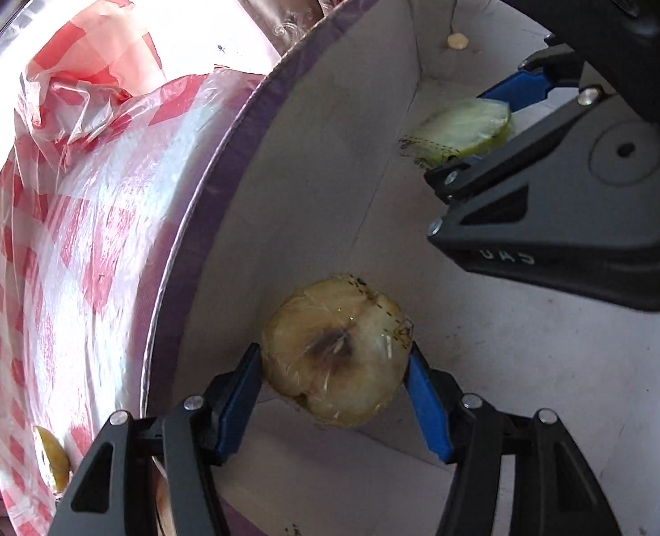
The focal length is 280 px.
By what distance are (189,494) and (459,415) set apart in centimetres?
7.5

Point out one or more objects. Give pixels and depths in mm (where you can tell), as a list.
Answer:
- red-checked tablecloth (54, 236)
- purple-rimmed white box (192, 236): 81 mm

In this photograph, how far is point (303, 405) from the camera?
0.323 ft

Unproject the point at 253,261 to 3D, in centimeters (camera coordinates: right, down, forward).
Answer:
(-3.1, -0.3, 10.9)

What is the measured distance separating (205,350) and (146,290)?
1.28 inches

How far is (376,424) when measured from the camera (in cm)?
14.0

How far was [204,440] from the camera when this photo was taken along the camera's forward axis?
0.195 ft

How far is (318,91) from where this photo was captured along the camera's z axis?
0.106 m

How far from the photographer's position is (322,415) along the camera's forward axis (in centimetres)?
9.6

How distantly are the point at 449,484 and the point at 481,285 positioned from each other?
120 millimetres

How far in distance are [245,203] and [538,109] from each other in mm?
225

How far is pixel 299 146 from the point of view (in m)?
0.110

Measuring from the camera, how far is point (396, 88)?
6.37 inches

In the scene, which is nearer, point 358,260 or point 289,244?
point 289,244

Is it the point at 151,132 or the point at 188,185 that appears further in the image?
the point at 151,132

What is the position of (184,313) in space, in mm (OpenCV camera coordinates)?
(-50, 15, 84)

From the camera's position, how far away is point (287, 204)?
0.116 metres

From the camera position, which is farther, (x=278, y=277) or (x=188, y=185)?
(x=278, y=277)
